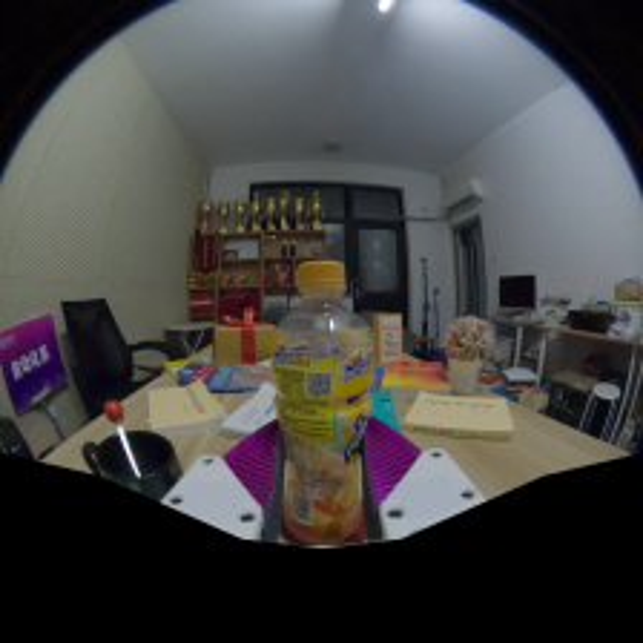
[INFO] distance to the point at (139, 317) minus distance to the point at (294, 423) (metres): 1.7
[INFO] sensor-to-point at (317, 225) distance (metres): 3.1
[INFO] Euclidean the point at (139, 317)–the point at (225, 136) (metres): 2.4
[INFO] closer to viewer the point at (113, 345) vs the point at (437, 299): point at (113, 345)
[INFO] measured depth of the point at (351, 302) (metres): 3.5
[INFO] depth of the point at (225, 136) (metres): 2.3
[INFO] the point at (113, 345)–the point at (437, 299) distance (metres): 4.0
[INFO] distance from the point at (351, 302) to the point at (294, 423) (metres): 3.4
